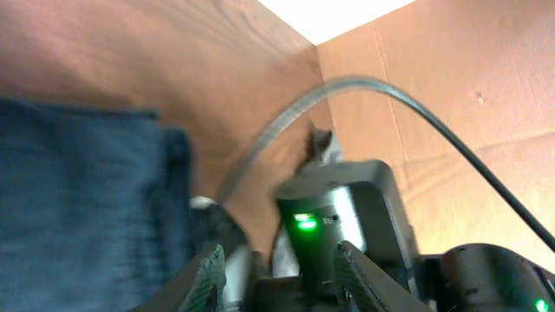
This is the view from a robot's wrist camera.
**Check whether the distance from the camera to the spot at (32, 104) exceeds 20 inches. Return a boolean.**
False

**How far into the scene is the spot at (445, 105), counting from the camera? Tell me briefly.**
The spot at (445, 105) sits about 28.4 inches away.

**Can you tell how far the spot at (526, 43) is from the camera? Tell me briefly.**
Close to 25.4 inches.

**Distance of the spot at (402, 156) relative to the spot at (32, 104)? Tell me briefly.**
My estimate is 31.0 inches.

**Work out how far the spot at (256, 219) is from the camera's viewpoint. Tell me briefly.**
It's about 16.6 inches away.

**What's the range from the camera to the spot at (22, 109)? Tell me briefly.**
Roughly 8.0 inches from the viewpoint.

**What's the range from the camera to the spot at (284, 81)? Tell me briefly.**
24.2 inches, roughly.

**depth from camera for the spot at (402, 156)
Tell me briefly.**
The spot at (402, 156) sits about 31.0 inches away.

